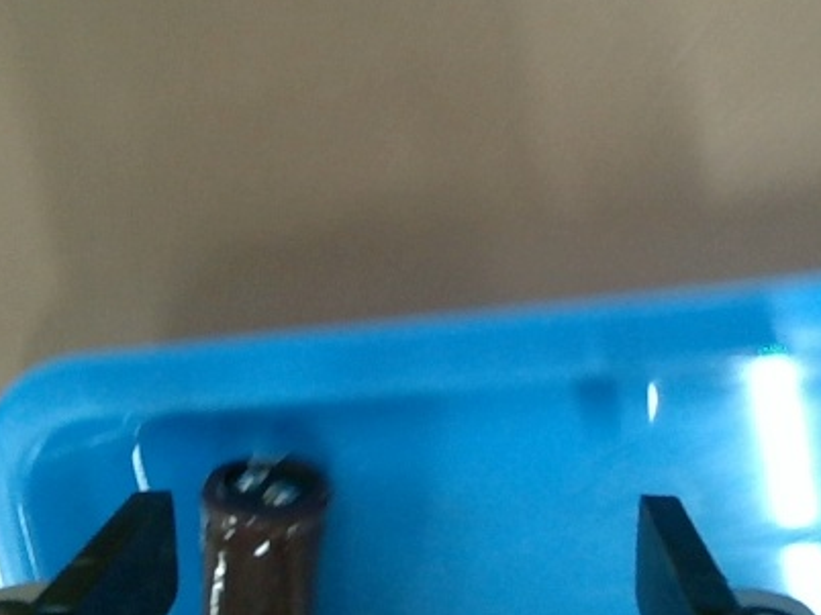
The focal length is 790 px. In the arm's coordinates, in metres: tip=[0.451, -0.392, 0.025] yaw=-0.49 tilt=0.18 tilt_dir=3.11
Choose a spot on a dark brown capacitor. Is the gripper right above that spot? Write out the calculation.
Dark brown capacitor: pixel (262, 581)
Going straight down, the gripper lands at: (432, 477)
Gap right in the picture ≈ -0.037 m
Gap up in the picture ≈ -0.018 m
Picture right, in the arm's axes = (cos(yaw), sin(yaw)) = (cos(-0.49), sin(-0.49)) = (0.882, -0.471)
Picture up, in the arm's axes = (-sin(yaw), cos(yaw)) = (0.471, 0.882)
Move = gap right × picture right + gap up × picture up = -0.037 × (0.882, -0.471) + (-0.018) × (0.471, 0.882) = (-0.041, 0.002) m
Goal = tip + move = (0.451, -0.392) + (-0.041, 0.002) = (0.410, -0.390) m
Length of the move = √((-0.041)² + 0.002²) = 0.041 m
Lined up (within 0.02 m)? 0.041 ≥ 0.02, so no
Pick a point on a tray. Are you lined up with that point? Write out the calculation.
Tray: pixel (513, 417)
Going straight down, the gripper lands at: (432, 477)
Gap right in the picture ≈ 0.020 m
Gap up in the picture ≈ 0.016 m
Picture right, in the arm's axes = (cos(yaw), sin(yaw)) = (cos(-0.49), sin(-0.49)) = (0.882, -0.471)
Picture up, in the arm's axes = (-sin(yaw), cos(yaw)) = (0.471, 0.882)
Move = gap right × picture right + gap up × picture up = 0.020 × (0.882, -0.471) + 0.016 × (0.471, 0.882) = (0.025, 0.005) m
Goal = tip + move = (0.451, -0.392) + (0.025, 0.005) = (0.476, -0.387) m
Length of the move = √(0.025² + 0.005²) = 0.025 m
Lined up (within 0.02 m)? 0.025 ≥ 0.02, so no
